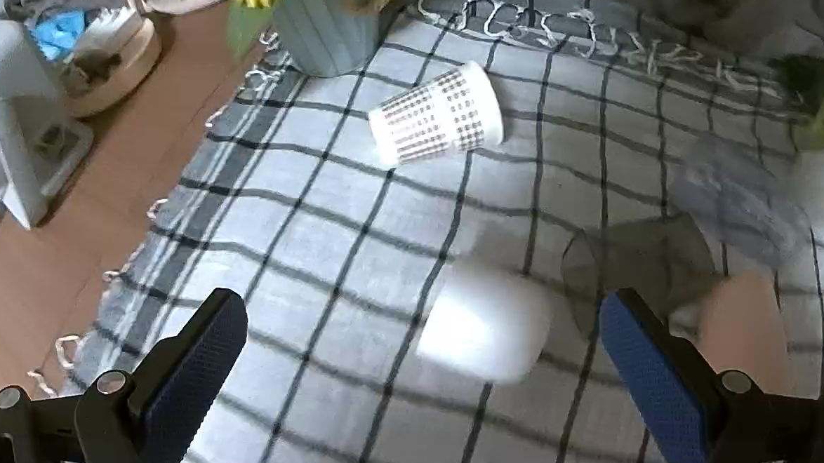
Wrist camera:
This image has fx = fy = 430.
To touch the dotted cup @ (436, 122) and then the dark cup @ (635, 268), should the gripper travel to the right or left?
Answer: right
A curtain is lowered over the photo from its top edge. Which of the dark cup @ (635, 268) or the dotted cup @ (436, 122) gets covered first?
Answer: the dotted cup
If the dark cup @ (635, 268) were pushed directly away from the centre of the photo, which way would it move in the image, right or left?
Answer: right
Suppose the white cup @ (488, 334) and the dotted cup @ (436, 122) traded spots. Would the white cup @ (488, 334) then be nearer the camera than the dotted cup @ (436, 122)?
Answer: no
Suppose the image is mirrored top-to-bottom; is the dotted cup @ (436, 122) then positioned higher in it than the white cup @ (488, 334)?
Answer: no
